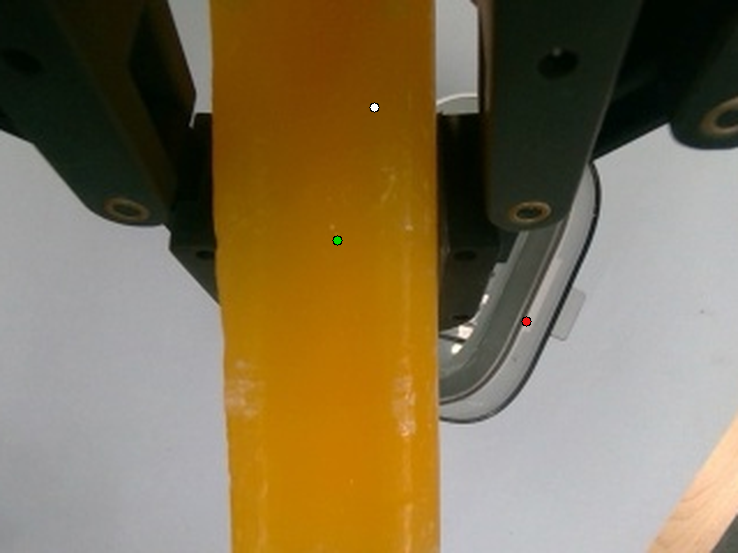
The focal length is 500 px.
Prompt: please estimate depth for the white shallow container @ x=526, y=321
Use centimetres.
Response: 21.3

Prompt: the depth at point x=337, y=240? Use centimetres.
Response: 7.5

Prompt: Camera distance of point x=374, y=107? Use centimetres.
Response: 7.3

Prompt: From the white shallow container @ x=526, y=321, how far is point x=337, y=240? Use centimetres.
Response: 15.8

